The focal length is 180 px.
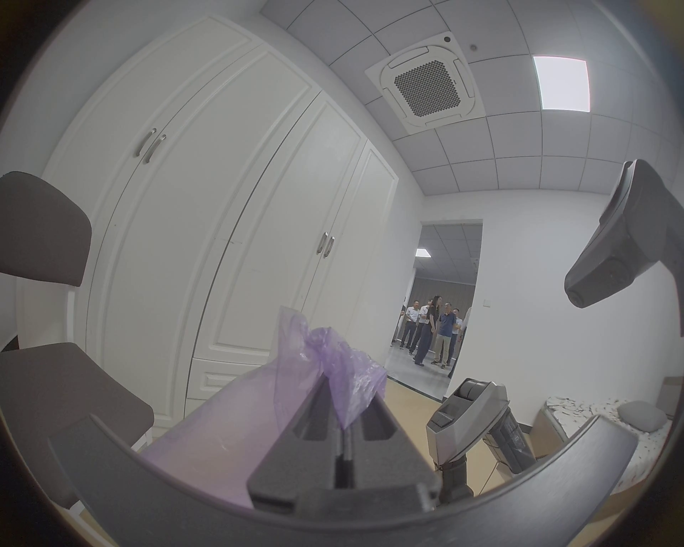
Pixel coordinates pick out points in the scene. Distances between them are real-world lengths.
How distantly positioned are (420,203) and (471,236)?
66.92 inches

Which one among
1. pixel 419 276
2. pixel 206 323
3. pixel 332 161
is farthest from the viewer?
pixel 419 276

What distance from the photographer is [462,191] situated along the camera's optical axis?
2409mm

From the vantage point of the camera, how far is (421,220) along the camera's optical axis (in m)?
2.849

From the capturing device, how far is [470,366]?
1739mm

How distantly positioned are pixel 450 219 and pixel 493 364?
205.1 centimetres

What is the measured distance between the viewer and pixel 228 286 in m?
0.591

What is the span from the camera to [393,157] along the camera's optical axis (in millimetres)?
2153

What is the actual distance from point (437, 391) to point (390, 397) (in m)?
0.955

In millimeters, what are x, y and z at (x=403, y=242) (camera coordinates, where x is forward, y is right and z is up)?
(2506, 868, 458)

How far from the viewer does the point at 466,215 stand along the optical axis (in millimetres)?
2312

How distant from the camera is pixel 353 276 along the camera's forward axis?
1.030 m

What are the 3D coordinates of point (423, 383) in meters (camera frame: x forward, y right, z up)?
(2.389, 1.226, -1.635)

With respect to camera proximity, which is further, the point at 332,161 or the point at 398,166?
the point at 398,166

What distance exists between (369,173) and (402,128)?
149.5 centimetres

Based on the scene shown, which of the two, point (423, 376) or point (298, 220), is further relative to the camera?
point (423, 376)

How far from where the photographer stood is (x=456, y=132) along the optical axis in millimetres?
1525

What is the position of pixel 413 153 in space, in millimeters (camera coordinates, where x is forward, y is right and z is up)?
(2135, 967, 1643)

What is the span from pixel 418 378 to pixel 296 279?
2825mm

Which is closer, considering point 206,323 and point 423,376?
point 206,323

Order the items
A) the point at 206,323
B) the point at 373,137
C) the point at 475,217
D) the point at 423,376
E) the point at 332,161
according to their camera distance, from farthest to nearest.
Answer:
the point at 423,376 > the point at 475,217 > the point at 373,137 > the point at 332,161 > the point at 206,323

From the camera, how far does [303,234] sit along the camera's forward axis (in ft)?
2.566

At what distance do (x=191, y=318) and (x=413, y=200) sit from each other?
2.941 meters
